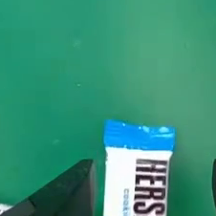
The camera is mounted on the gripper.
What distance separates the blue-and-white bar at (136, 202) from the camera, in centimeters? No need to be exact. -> 14 centimeters
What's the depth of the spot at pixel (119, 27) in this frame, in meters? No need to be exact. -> 0.16 meters
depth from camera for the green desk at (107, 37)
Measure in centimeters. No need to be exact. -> 16 centimeters
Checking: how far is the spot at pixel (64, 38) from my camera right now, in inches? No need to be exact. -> 6 inches
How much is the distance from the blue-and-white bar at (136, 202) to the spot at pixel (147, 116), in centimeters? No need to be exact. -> 4 centimeters
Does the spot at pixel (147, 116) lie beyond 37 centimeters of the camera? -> no
